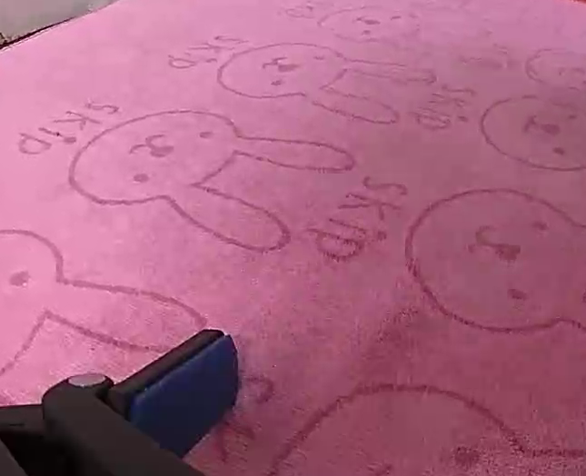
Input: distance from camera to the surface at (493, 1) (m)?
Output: 0.450 meters
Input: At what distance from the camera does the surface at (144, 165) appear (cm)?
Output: 23.6 centimeters
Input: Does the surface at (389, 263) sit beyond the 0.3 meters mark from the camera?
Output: no
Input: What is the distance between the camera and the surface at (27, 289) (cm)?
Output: 18.1 centimeters
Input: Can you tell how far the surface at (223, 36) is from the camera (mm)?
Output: 350 millimeters
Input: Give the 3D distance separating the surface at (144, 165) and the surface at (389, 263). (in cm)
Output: 9.6 centimeters
